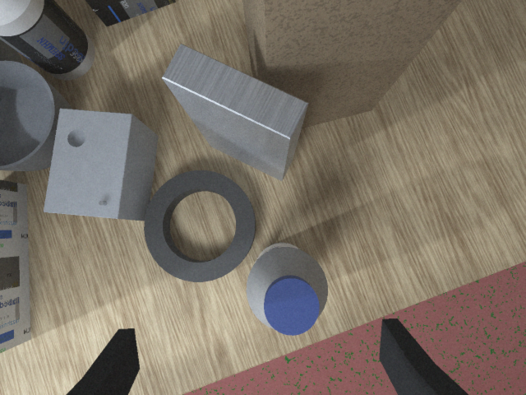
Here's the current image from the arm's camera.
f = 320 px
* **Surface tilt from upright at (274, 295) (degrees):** 90°
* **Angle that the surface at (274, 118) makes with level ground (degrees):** 0°
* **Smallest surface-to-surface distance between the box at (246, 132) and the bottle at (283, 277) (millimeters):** 67 millimetres
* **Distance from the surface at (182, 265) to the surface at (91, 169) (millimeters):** 125 millimetres
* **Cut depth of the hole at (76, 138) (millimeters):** 8 millimetres
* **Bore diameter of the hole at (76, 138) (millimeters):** 17 millimetres
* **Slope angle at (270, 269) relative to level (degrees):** 66°
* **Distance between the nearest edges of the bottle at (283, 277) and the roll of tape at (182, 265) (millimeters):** 11 millimetres
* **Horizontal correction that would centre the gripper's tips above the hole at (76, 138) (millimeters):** 221 millimetres
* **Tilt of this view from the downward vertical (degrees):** 6°
